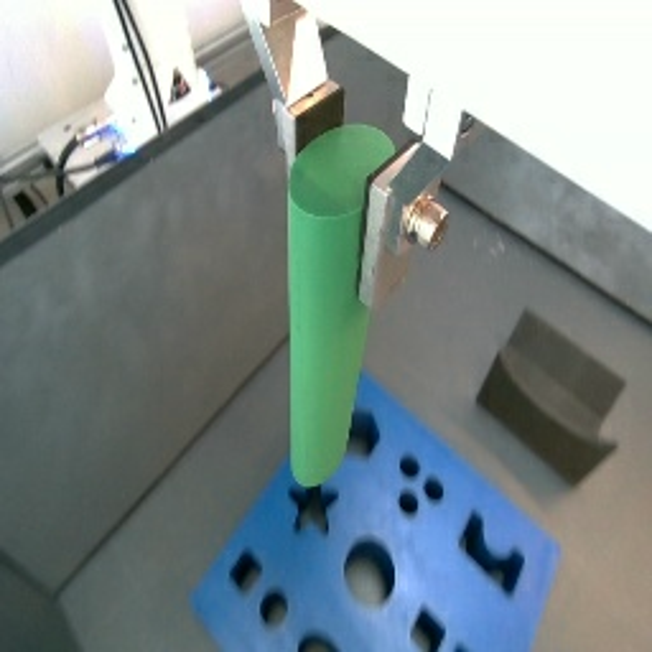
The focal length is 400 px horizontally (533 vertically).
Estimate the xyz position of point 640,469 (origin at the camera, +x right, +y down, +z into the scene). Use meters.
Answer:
(0.349, 0.115, 0.428)

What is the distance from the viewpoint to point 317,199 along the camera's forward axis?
0.12 meters

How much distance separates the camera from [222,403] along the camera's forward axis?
0.46 metres

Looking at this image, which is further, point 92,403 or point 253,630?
point 92,403

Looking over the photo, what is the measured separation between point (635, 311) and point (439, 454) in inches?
13.53

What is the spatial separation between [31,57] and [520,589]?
889mm

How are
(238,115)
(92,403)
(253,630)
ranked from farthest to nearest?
(238,115) → (92,403) → (253,630)

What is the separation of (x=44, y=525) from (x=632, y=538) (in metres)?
0.57

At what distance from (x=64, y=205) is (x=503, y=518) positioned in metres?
0.46

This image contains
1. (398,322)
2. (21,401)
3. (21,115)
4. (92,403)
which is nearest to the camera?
(21,401)

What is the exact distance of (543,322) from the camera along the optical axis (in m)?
0.47

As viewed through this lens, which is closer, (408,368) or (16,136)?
(408,368)

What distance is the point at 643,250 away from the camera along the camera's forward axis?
512 millimetres

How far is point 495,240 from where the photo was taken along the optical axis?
0.59 meters

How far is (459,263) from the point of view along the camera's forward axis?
1.863ft

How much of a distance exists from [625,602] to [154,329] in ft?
1.64

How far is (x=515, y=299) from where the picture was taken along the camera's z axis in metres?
0.54

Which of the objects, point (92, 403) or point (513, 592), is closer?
point (513, 592)

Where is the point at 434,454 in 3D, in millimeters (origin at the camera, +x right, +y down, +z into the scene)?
(112, 91, 385)

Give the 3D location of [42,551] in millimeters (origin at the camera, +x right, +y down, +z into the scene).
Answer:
(-255, 154, 365)

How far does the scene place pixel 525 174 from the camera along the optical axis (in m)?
0.58

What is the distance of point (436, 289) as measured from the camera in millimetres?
546

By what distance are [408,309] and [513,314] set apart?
138mm
